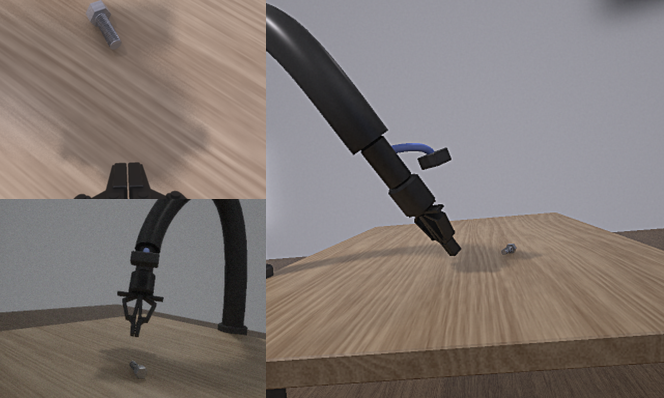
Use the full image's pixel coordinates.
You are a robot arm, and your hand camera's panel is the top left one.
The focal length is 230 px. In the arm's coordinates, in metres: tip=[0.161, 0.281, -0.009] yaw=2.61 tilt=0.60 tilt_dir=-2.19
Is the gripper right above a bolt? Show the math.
Bolt: at (101, 19)
Spot straight below the gripper: (125, 181)
Offset right in the picture ≈ -0.017 m
Offset up in the picture ≈ 0.142 m
Picture right, in the arm's axes = (cos(yaw), sin(yaw)) = (cos(2.61), sin(2.61)) = (-0.862, 0.507)
Picture up, in the arm's axes = (-sin(yaw), cos(yaw)) = (-0.507, -0.862)
Move = offset right × picture right + offset up × picture up = -0.017 × (-0.862, 0.507) + 0.142 × (-0.507, -0.862) = (-0.057, -0.131) m
Target = tip + move = (0.161, 0.281) + (-0.057, -0.131) = (0.104, 0.150) m
Length of the move = √((-0.057)² + (-0.131)²) = 0.143 m
Lined up (within 0.02 m)? 0.143 ≥ 0.02, so no
